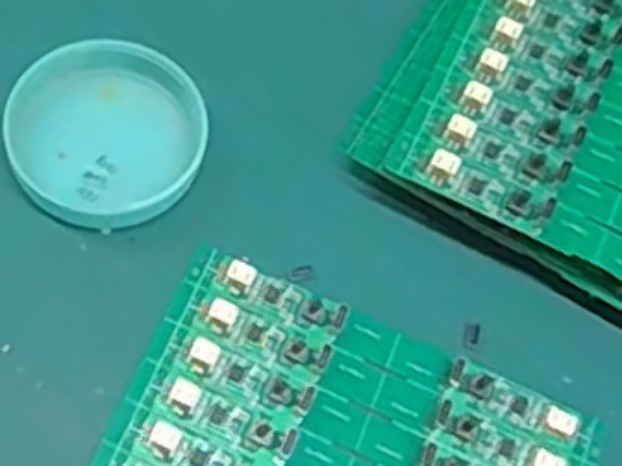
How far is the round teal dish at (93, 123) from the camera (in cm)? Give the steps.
Endpoints: (1, 135), (208, 135)
Real span ≈ 6.8 cm
Apparent span = 208 − 1 = 207 px
Focal length ≈ 1030 px
Depth = focal length × real span ÷ apparent span = 1030 × 6.8 ÷ 207 = 33.8 cm
